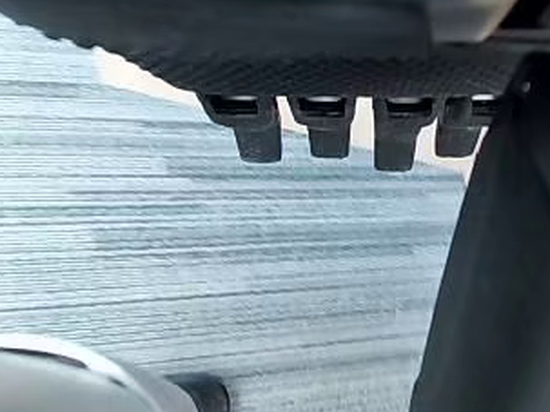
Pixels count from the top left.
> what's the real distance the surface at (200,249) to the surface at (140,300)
8.0 cm
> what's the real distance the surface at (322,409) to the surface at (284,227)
20.8 cm
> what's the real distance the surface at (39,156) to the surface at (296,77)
57.4 cm
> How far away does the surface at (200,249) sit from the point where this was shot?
60.6 cm
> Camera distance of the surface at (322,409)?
58.5 cm
